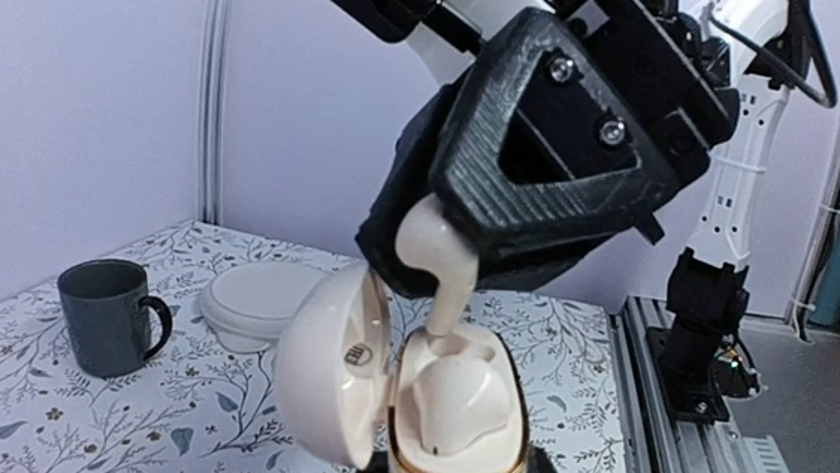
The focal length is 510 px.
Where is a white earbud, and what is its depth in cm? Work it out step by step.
Position in the image: (429, 244)
Opposite edges: (418, 204), (460, 315)
Size in the image = √((460 − 418)² + (315 − 204)²) = 119 px
Actual size ≈ 2.1 cm
Distance = focal length × actual size / size in the image = 510 × 2.1 / 119 = 9.0 cm
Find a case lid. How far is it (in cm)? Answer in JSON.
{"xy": [332, 379], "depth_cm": 6.5}
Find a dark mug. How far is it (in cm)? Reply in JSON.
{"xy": [106, 301], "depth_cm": 36.2}
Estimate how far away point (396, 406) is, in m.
0.074
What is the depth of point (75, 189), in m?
0.560
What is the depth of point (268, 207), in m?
0.848
